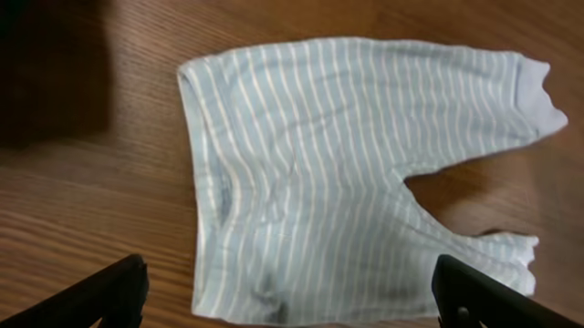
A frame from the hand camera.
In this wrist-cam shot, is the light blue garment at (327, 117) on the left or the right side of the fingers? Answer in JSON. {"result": "right"}
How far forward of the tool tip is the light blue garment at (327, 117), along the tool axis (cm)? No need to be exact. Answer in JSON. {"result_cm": 15}
